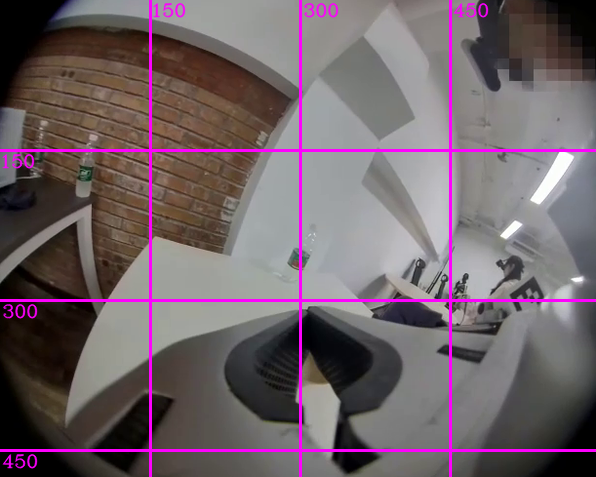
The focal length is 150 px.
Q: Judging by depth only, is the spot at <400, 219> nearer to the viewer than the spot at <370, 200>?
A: No.
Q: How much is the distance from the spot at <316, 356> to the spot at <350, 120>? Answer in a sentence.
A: The segment joining the spot at <316, 356> and the spot at <350, 120> has a length of 70.0 cm.
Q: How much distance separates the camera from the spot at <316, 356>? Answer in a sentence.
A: The spot at <316, 356> is at a depth of 9.1 cm.
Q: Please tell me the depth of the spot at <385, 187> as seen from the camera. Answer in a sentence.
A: Looking through the camera, the spot at <385, 187> is about 101.6 cm away.
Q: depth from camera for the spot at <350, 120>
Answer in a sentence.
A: The z-distance from the camera to the spot at <350, 120> is 47.0 cm.
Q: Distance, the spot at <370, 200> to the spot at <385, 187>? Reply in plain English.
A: Straight-line distance, the spot at <370, 200> to the spot at <385, 187>: 20.4 cm.
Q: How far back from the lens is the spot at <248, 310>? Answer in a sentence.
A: The distance between the camera and the spot at <248, 310> comes out to 31.6 cm.
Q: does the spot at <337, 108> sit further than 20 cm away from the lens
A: Yes.
